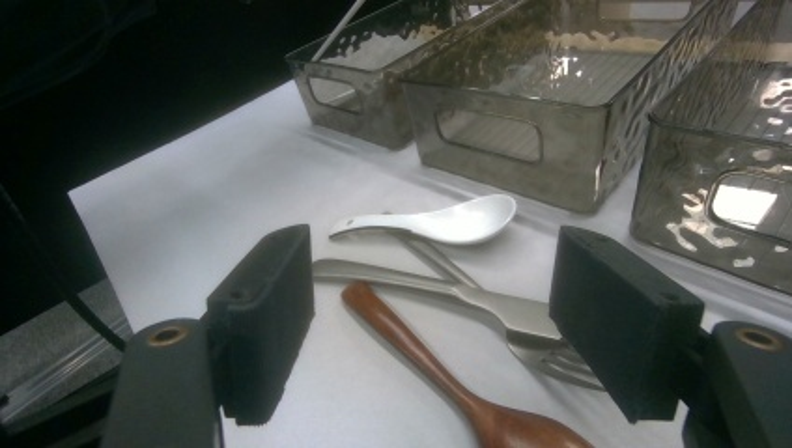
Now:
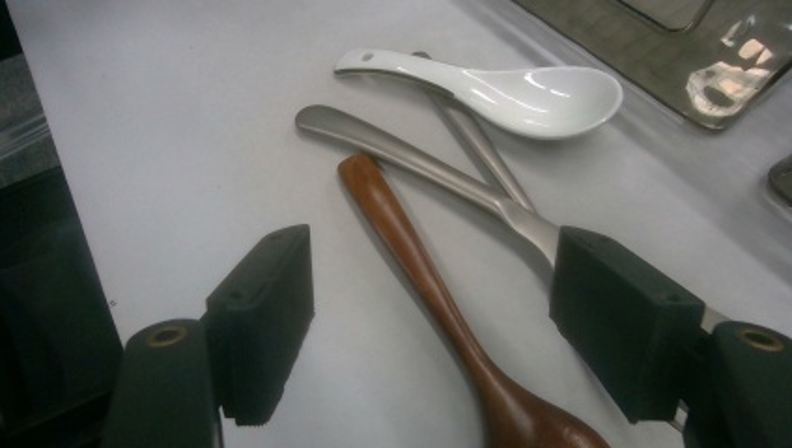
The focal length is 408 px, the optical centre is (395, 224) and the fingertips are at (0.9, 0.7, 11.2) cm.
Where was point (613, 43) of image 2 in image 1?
[510, 178]
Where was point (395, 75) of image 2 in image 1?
[370, 229]
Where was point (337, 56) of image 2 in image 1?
[329, 228]
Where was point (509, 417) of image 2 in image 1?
[496, 429]
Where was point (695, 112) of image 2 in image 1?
[574, 205]
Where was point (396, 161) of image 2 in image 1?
[381, 281]
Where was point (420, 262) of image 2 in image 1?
[409, 342]
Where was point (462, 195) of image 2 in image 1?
[429, 290]
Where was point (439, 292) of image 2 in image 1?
[426, 358]
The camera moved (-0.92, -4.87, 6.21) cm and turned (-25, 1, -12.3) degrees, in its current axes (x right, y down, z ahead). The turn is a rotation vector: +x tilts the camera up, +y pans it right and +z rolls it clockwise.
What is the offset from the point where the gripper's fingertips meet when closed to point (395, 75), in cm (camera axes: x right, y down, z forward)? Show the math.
Match in image 1: (370, 229)
Lens distortion: small
With the camera's turn undone = (370, 229) rotated by (25, -1, 12.3) degrees = (380, 34)
Parallax in y = 34 - 75 = -41 px
Pixels from centre = 34 - 224 = -190 px
Depth = (focal length × move down - pixels from centre × move ahead) / parallax = (408 × (-4.87) - (-190) × 6.21) / (-41) = (-1986.96 - (-1179.9)) / (-41) = -807.06 / (-41) = 19.7 cm
Right of the camera = (x - centre x) × depth / focal length = (395 - 395) × 19.7 / 408 = 0.0 cm
Down from the camera = (y - centre y) × depth / focal length = (75 - 224) × 19.7 / 408 = -7.2 cm
Offset = (right, down, depth) - fingertips = (0.0, -7.2, 19.7) - (0.9, 0.7, 11.2) = (-0.9, -7.9, 8.5) cm
Is that point where the fingertips would close? no
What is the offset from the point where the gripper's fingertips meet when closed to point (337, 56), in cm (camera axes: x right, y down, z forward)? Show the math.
Match in image 1: (329, 228)
Lens distortion: small
With the camera's turn undone = (329, 228) rotated by (25, -1, 12.3) degrees = (336, 22)
Parallax in y = 22 - 56 = -34 px
Pixels from centre = 22 - 224 = -202 px
Depth = (focal length × move down - pixels from centre × move ahead) / parallax = (408 × (-4.87) - (-202) × 6.21) / (-34) = (-1986.96 - (-1254.42)) / (-34) = -732.54 / (-34) = 21.5 cm
Right of the camera = (x - centre x) × depth / focal length = (337 - 395) × 21.5 / 408 = -3.1 cm
Down from the camera = (y - centre y) × depth / focal length = (56 - 224) × 21.5 / 408 = -8.9 cm
Offset = (right, down, depth) - fingertips = (-3.1, -8.9, 21.5) - (0.9, 0.7, 11.2) = (-4.0, -9.6, 10.3) cm
Is that point where the fingertips would close? no
